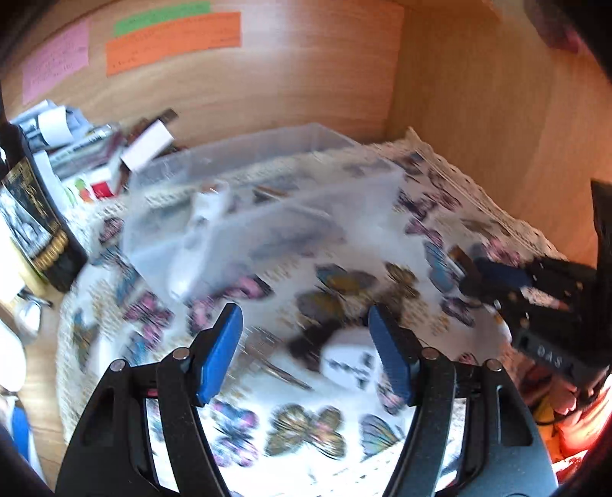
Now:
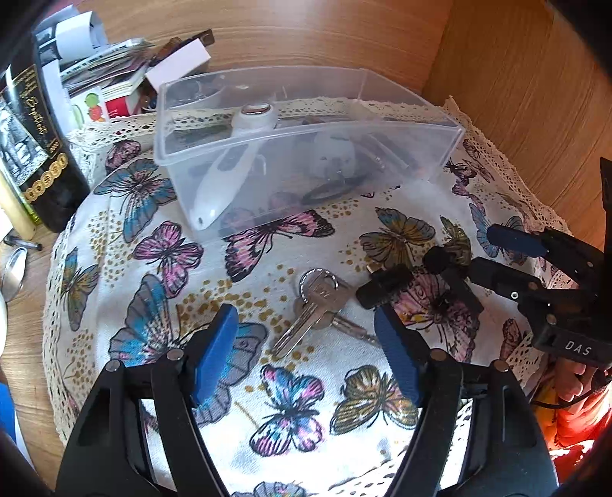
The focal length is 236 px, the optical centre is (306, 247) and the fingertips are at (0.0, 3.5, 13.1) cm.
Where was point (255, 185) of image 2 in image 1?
[212, 260]
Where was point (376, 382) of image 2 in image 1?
[301, 418]
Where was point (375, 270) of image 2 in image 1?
[307, 325]
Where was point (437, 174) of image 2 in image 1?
[388, 218]
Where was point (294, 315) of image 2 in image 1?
[236, 364]
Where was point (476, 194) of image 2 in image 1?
[435, 228]
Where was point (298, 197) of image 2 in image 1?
[246, 265]
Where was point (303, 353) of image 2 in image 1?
[243, 393]
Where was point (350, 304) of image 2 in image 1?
[280, 356]
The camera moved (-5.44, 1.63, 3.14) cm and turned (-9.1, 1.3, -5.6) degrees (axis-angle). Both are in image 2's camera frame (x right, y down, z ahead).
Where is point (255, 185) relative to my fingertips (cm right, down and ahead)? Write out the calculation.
In image 1: (212, 260)
Lens distortion: too large to triangulate
Depth ≈ 12.6 cm
Right of the camera = (x - centre x) · depth / focal length = (255 - 306) · 12.6 / 236 = -2.7 cm
Down from the camera = (y - centre y) · depth / focal length = (185 - 247) · 12.6 / 236 = -3.3 cm
From the fingertips = (right, down, depth) - fingertips = (-2.7, -3.3, 12.6) - (0.0, 3.5, 13.1) = (-2.7, -6.8, -0.5) cm
Is that point where the fingertips would close? no
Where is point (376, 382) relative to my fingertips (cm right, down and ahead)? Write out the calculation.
In image 1: (301, 418)
Lens distortion: too large to triangulate
Depth ≈ 11.2 cm
Right of the camera ≈ 3.9 cm
Down from the camera ≈ 7.6 cm
From the fingertips = (right, down, depth) - fingertips = (3.9, 7.6, 11.2) - (0.0, 3.5, 13.1) = (3.9, 4.1, -1.9) cm
Is that point where the fingertips would close? no
